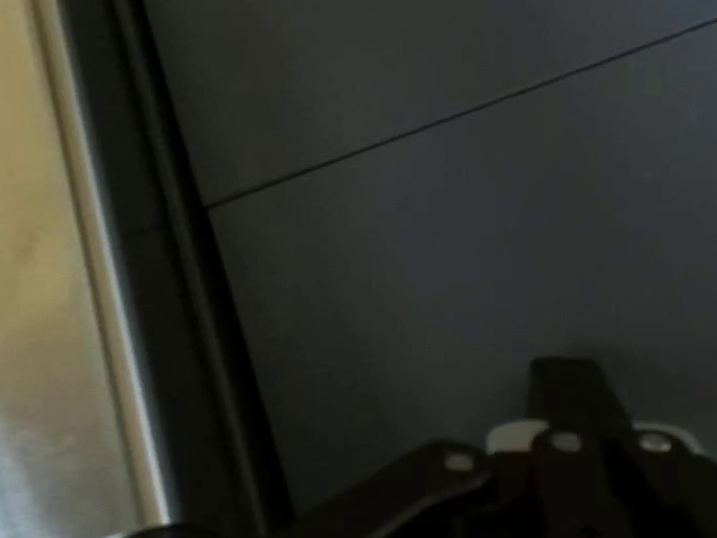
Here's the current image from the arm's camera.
the point at (523, 388) camera depth (millimetres)	168
distance from camera to the point at (22, 452) (millimetres)	135
estimated depth of the point at (441, 309) (millimetres)	181
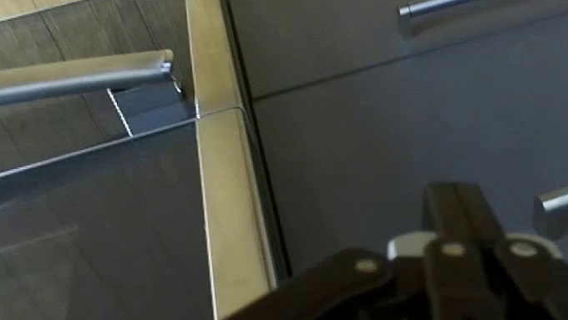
the point at (159, 164) camera depth (millimetres)	487
distance from camera to the point at (4, 276) (millimetres)	433
estimated depth of the point at (79, 86) (millimetres)	485
